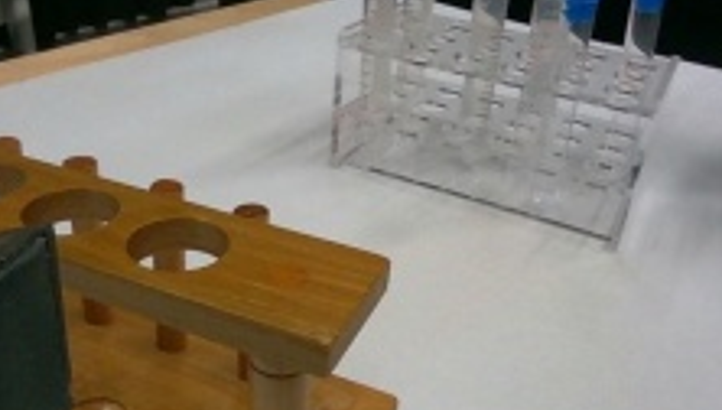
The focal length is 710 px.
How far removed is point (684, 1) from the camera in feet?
3.193

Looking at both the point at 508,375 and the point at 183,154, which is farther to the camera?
the point at 183,154

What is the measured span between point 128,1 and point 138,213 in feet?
8.603

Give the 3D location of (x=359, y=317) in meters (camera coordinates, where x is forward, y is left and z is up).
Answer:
(0.145, 0.000, -0.023)

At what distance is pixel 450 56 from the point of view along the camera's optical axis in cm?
35.0

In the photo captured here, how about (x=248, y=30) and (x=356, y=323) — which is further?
(x=248, y=30)

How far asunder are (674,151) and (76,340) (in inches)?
14.24

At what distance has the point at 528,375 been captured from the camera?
0.831ft

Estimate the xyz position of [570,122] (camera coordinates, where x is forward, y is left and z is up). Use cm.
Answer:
(32.1, -9.4, 3.7)

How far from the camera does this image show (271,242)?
162 mm

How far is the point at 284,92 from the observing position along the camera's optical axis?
0.476 metres

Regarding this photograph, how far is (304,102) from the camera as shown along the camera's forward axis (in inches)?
18.25

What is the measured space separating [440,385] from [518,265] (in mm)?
90

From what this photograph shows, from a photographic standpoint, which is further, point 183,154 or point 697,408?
point 183,154

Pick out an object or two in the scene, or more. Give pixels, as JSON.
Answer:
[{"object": "wooden rack", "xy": [60, 258]}]

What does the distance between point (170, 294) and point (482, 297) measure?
17.6cm

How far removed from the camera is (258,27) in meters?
0.606

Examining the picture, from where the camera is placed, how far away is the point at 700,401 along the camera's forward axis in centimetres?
24.7
